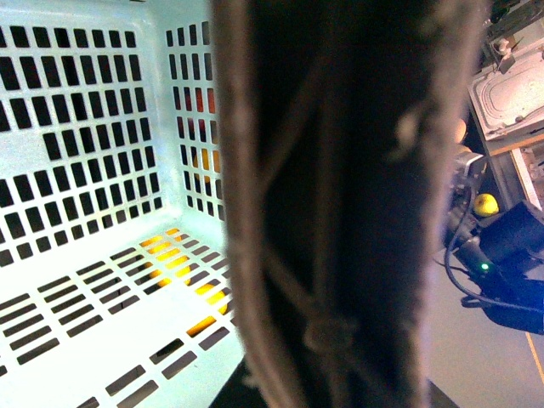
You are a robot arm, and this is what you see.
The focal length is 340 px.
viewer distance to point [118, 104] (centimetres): 28
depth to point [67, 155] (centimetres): 27
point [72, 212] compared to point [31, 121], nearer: point [31, 121]
